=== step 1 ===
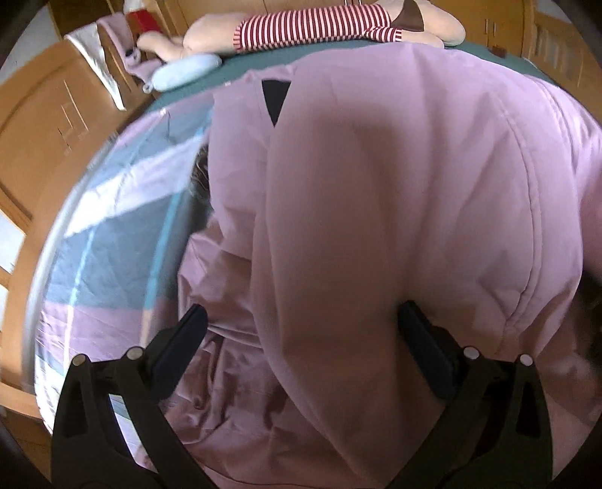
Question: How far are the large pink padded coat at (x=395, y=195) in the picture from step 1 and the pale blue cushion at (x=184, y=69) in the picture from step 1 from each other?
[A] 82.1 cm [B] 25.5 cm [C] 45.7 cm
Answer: A

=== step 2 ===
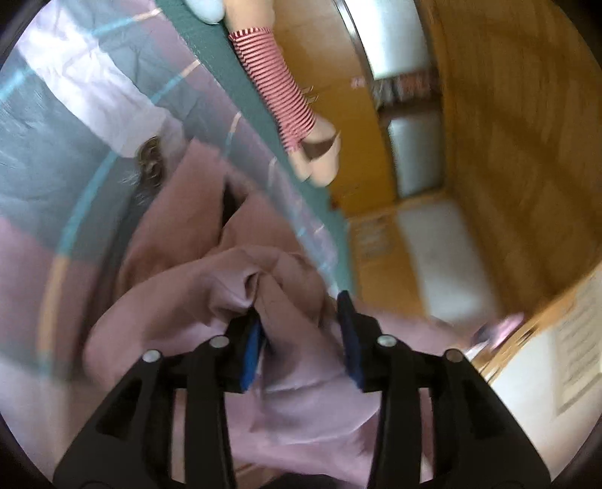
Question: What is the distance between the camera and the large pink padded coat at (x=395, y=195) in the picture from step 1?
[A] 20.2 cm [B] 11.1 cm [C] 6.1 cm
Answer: B

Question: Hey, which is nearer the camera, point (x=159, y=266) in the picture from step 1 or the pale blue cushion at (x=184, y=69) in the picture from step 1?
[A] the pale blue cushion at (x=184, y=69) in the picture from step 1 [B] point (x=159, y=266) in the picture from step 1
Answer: B

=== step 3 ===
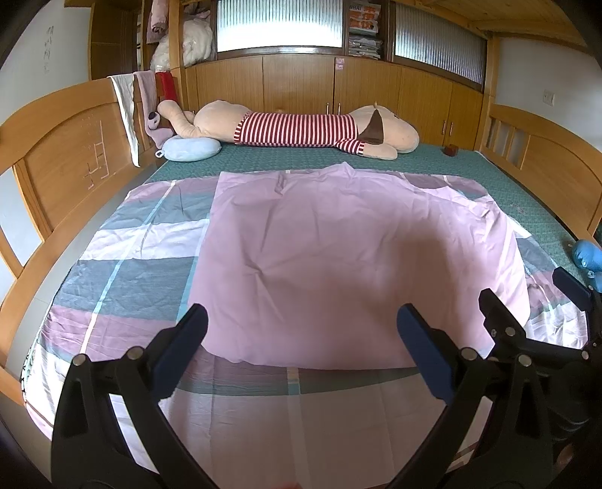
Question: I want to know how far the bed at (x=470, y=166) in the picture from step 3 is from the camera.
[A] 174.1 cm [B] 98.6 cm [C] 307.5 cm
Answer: B

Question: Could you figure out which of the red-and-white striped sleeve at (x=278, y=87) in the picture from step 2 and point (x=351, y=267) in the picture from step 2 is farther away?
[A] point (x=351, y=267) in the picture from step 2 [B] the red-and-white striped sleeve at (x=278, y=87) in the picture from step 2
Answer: A

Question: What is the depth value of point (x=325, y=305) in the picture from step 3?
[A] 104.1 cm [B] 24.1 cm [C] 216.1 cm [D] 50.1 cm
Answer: B

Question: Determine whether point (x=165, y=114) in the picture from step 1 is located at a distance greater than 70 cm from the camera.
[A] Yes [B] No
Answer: B

